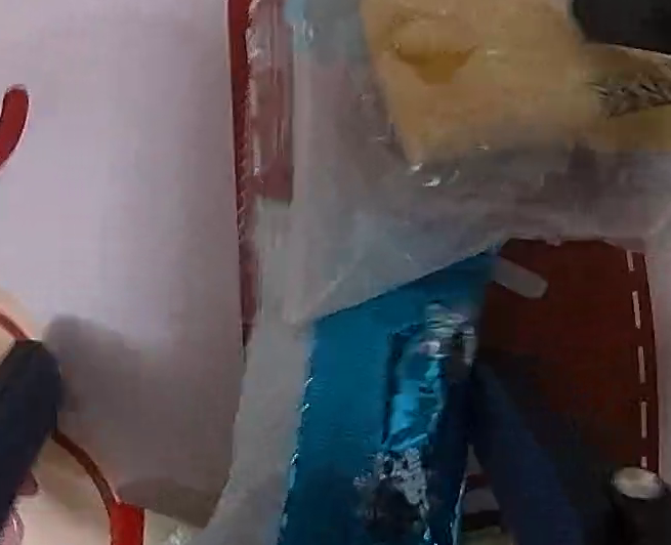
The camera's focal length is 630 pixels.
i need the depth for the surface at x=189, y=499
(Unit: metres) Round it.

Roughly 0.11 m.

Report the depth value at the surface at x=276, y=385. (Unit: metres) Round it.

It's about 0.10 m away.

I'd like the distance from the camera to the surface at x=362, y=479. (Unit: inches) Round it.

4 in, roughly.

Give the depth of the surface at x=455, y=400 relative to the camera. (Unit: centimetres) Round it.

10 cm.

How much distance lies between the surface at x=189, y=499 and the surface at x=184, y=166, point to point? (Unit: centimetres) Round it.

Somewhere around 7 cm.

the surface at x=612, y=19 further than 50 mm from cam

Yes.

